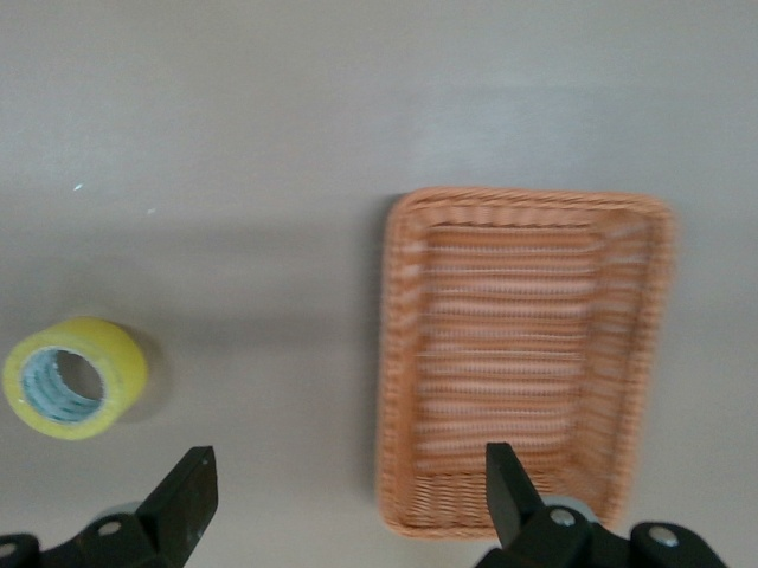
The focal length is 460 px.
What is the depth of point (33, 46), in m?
0.401
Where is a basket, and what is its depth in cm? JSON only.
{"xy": [525, 295], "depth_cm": 45.7}
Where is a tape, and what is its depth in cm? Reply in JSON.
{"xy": [38, 393], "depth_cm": 43.2}
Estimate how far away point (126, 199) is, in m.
0.430
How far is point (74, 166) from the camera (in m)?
0.423
